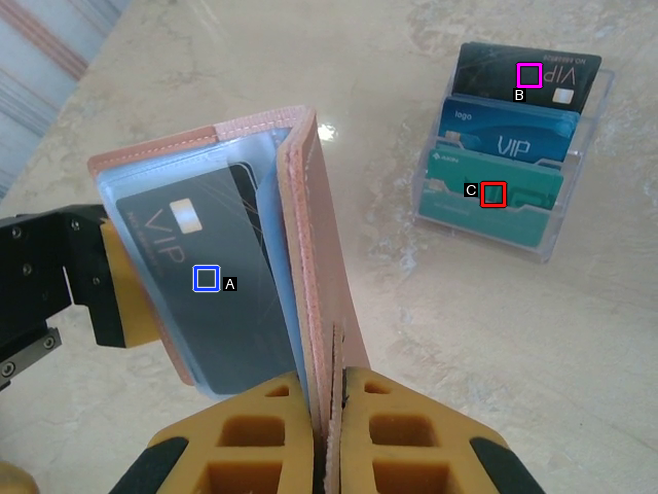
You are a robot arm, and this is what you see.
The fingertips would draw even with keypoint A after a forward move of 4.6 cm.
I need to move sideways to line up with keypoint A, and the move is 4.1 cm left.
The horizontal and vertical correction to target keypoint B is 13.5 cm right and 5.2 cm up.
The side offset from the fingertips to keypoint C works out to 11.6 cm right.
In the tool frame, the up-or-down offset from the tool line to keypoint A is 0.2 cm up.
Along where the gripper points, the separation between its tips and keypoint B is 23.2 cm.
